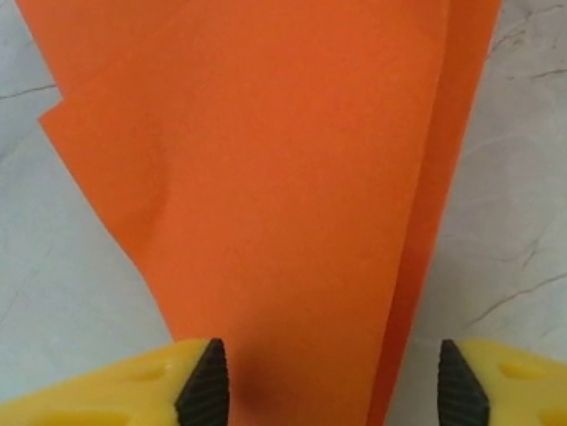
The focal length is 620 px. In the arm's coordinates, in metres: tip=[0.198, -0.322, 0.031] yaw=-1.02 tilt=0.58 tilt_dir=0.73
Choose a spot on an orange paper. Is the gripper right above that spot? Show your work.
Orange paper: pixel (266, 75)
Where the gripper would land: (339, 354)
Error right in the picture ≈ -0.011 m
Error up in the picture ≈ 0.047 m
Picture right, in the arm's axes = (cos(yaw), sin(yaw)) = (cos(-1.02), sin(-1.02)) = (0.523, -0.852)
Picture up, in the arm's axes = (-sin(yaw), cos(yaw)) = (0.852, 0.523)
Move = error right × picture right + error up × picture up = -0.011 × (0.523, -0.852) + 0.047 × (0.852, 0.523) = (0.034, 0.034) m
Target = tip + move = (0.198, -0.322) + (0.034, 0.034) = (0.232, -0.288) m
Length of the move = √(0.034² + 0.034²) = 0.048 m
Lined up (within 0.02 m)? 0.048 ≥ 0.02, so no
